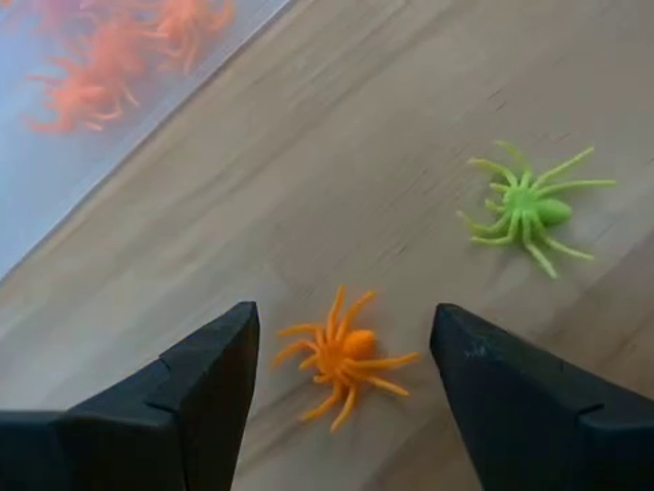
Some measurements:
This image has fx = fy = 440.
(1) What's the remaining forward stroke to the lime-green spider seen at 529,209?
Solution: 0.007 meters.
(2) What tool-frame translation puts the tip on the tiny orange plastic spider seen at 341,356?
Solution: 0.003 meters left, 0.009 meters down, 0.000 meters forward.
(3) Give the lateral move that would center the gripper on the lime-green spider seen at 529,209.
Solution: 0.042 meters right.
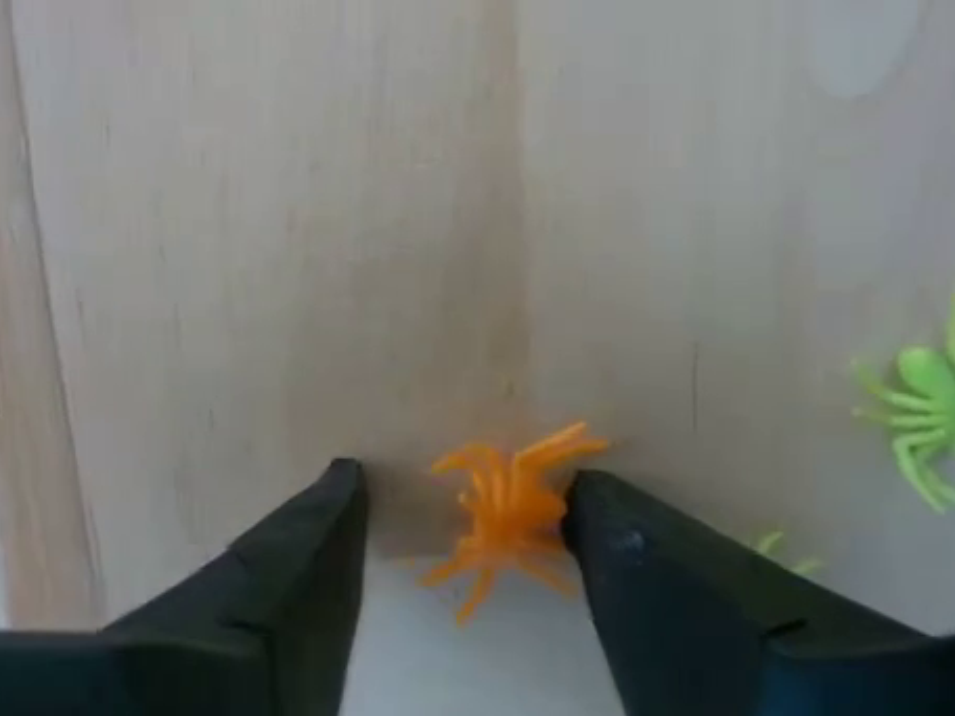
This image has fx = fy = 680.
(4) What tool-frame translation puts the tip on the lime-green spider trinket seen at 949,398?
Solution: 0.068 meters right, 0.020 meters up, 0.004 meters back.
(5) Give the lateral move that would center the gripper on the orange spider trinket seen at 507,509.
Solution: 0.003 meters right.
